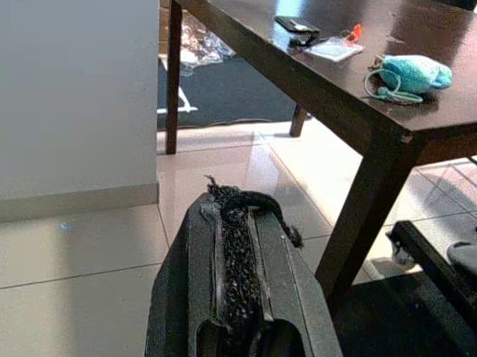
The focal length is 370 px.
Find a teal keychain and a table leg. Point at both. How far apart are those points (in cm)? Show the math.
Teal keychain: at (414, 74), depth ≈ 46.2 cm
Table leg: at (390, 160), depth ≈ 42.6 cm
Gap across the image ≈ 11.8 cm
Depth gap = 46.2 − 42.6 = 3.6 cm
Total distance = √(gap across the image² + depth gap²) = √(11.8² + 3.6²) = 12.3 cm
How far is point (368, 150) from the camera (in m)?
0.45
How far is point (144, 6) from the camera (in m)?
0.92
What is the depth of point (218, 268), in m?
0.07
